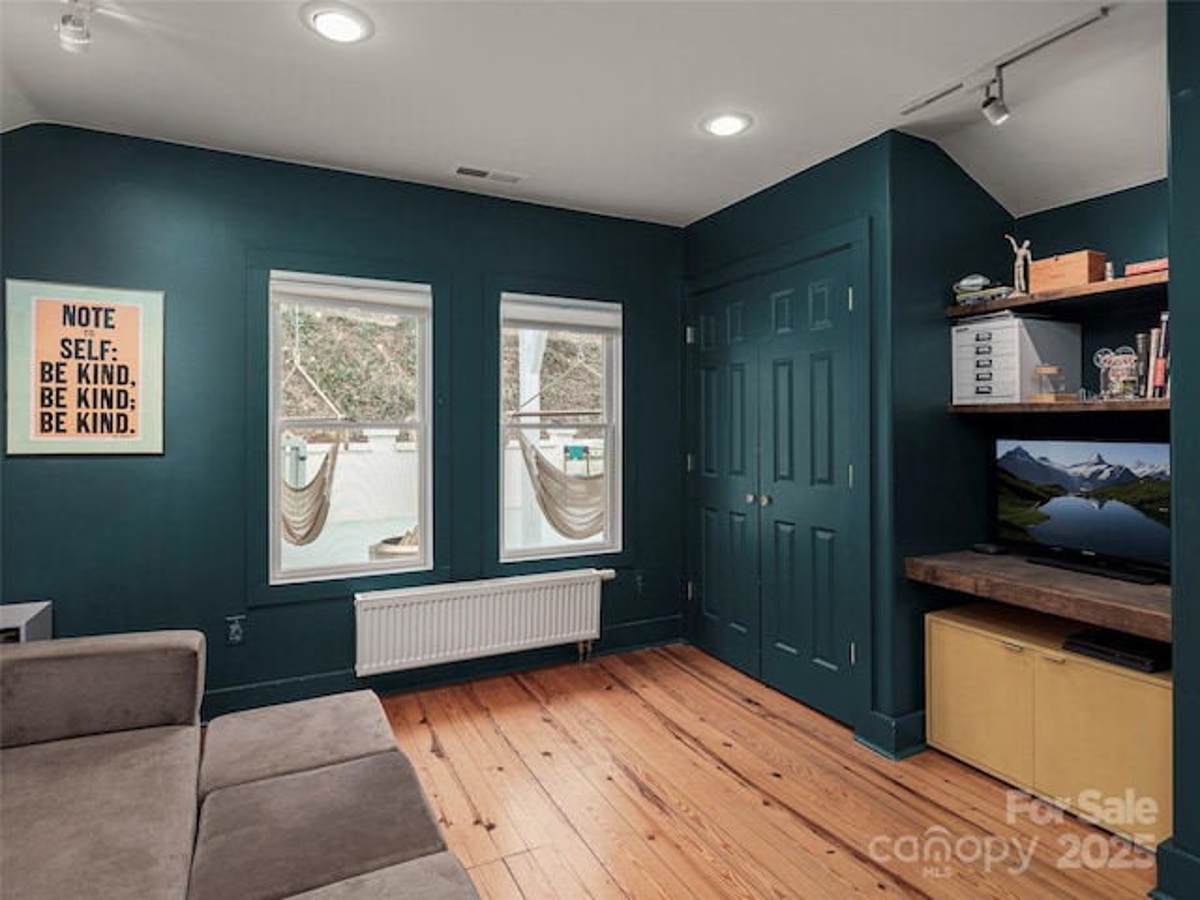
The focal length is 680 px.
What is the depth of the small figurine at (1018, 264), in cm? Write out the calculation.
Endpoints: (1010, 234), (1020, 294)
True size ≈ 25.0 cm
Apparent size = √((1020 - 1010)² + (294 - 234)²) = 61 px
Distance = focal length × true size / apparent size = 680 × 25.0 / 61 = 278.7 cm
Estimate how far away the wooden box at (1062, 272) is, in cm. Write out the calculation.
Endpoints: (1028, 278), (1106, 264)
True size ≈ 30.4 cm
Apparent size = √((1106 - 1028)² + (278 - 264)²) = 79 px
Distance = focal length × true size / apparent size = 680 × 30.4 / 79 = 261.7 cm
